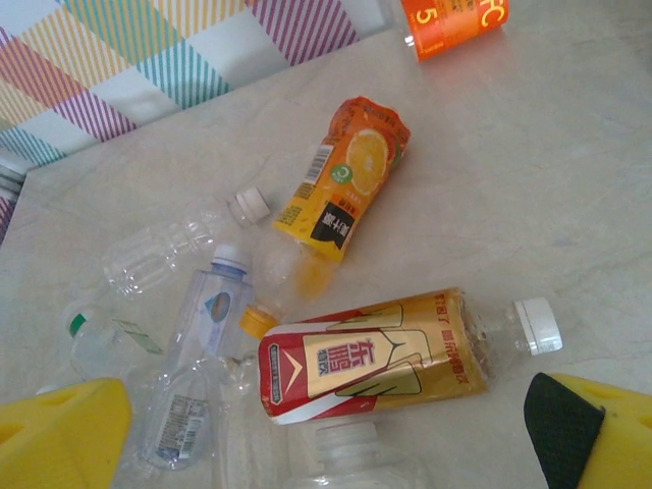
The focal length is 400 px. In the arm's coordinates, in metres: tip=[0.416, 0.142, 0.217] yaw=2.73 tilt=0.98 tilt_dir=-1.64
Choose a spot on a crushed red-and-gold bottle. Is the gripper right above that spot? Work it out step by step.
Crushed red-and-gold bottle: pixel (377, 357)
Where the gripper would land: (467, 418)
Error right in the picture ≈ -0.035 m
Error up in the picture ≈ 0.032 m
Picture right, in the arm's axes = (cos(yaw), sin(yaw)) = (cos(2.73), sin(2.73)) = (-0.916, 0.400)
Picture up, in the arm's axes = (-sin(yaw), cos(yaw)) = (-0.400, -0.916)
Move = error right × picture right + error up × picture up = -0.035 × (-0.916, 0.400) + 0.032 × (-0.400, -0.916) = (0.019, -0.043) m
Target = tip + move = (0.416, 0.142) + (0.019, -0.043) = (0.435, 0.099) m
Distance to move = √(0.019² + (-0.043)²) = 0.047 m
Lined up (within 0.02 m)? 0.047 ≥ 0.02, so no
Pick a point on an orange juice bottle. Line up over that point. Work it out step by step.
Orange juice bottle: pixel (346, 178)
Where the gripper would land: (467, 418)
Error right in the picture ≈ -0.053 m
Error up in the picture ≈ 0.166 m
Picture right, in the arm's axes = (cos(yaw), sin(yaw)) = (cos(2.73), sin(2.73)) = (-0.916, 0.400)
Picture up, in the arm's axes = (-sin(yaw), cos(yaw)) = (-0.400, -0.916)
Move = error right × picture right + error up × picture up = -0.053 × (-0.916, 0.400) + 0.166 × (-0.400, -0.916) = (-0.018, -0.173) m
Target = tip + move = (0.416, 0.142) + (-0.018, -0.173) = (0.398, -0.031) m
Distance to move = √((-0.018)² + (-0.173)²) = 0.174 m
Lined up already (within 0.02 m)? 0.174 ≥ 0.02, so no
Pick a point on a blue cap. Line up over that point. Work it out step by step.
Blue cap: pixel (231, 255)
Where the gripper would land: (467, 418)
Error right in the picture ≈ -0.173 m
Error up in the picture ≈ 0.135 m
Picture right, in the arm's axes = (cos(yaw), sin(yaw)) = (cos(2.73), sin(2.73)) = (-0.916, 0.400)
Picture up, in the arm's axes = (-sin(yaw), cos(yaw)) = (-0.400, -0.916)
Move = error right × picture right + error up × picture up = -0.173 × (-0.916, 0.400) + 0.135 × (-0.400, -0.916) = (0.104, -0.193) m
Target = tip + move = (0.416, 0.142) + (0.104, -0.193) = (0.520, -0.051) m
Distance to move = √(0.104² + (-0.193)²) = 0.219 m
Lined up already (within 0.02 m)? 0.219 ≥ 0.02, so no
